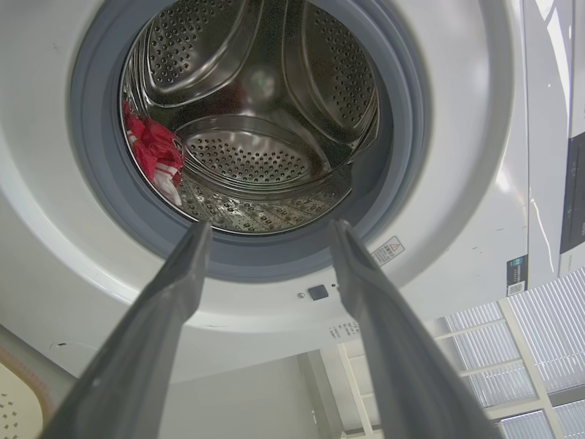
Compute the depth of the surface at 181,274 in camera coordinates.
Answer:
8.5 cm
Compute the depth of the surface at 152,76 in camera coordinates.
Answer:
60.8 cm
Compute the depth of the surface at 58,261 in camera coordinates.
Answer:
33.8 cm
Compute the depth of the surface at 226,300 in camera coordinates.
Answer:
41.2 cm
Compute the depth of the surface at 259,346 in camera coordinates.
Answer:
43.7 cm
